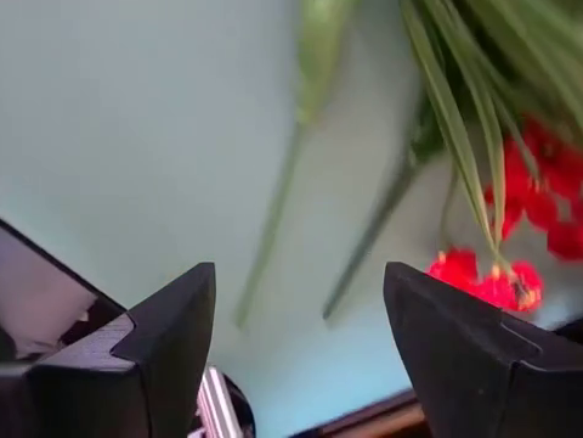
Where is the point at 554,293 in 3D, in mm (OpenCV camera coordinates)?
(135, 39, 209)

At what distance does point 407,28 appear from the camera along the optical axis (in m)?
0.168

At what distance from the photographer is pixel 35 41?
210mm

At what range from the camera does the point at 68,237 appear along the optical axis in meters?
0.291

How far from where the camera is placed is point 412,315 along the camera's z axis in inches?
3.59

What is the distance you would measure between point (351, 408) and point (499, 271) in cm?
17.2

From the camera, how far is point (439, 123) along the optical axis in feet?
0.594

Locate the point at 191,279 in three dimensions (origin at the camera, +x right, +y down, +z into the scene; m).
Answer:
(-0.024, 0.014, 0.092)

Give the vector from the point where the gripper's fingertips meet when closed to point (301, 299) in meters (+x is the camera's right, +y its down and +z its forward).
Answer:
(0.001, 0.037, 0.163)

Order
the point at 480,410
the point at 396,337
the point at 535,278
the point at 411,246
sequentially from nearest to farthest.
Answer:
the point at 480,410 → the point at 396,337 → the point at 535,278 → the point at 411,246

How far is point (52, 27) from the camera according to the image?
0.668 ft

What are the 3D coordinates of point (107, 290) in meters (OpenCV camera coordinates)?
(-0.150, 0.058, 0.315)

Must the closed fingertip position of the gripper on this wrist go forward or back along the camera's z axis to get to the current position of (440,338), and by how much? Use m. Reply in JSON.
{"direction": "back", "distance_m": 0.030}

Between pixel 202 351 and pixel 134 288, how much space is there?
0.795 ft

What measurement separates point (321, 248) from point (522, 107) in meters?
0.129

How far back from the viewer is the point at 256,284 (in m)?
0.275

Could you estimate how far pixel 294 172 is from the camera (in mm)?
221

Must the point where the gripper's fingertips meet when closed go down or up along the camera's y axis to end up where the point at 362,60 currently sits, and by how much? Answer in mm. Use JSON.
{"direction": "up", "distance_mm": 91}

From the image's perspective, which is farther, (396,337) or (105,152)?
(105,152)

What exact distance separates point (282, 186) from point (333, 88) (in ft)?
0.206

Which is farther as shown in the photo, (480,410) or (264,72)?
(264,72)

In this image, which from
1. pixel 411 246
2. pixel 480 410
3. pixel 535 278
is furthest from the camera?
pixel 411 246

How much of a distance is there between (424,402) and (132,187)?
8.63 inches

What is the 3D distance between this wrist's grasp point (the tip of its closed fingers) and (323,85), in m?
0.116

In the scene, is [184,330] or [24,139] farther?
[24,139]

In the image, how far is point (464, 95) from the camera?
0.173 meters

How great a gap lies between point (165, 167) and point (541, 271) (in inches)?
8.45
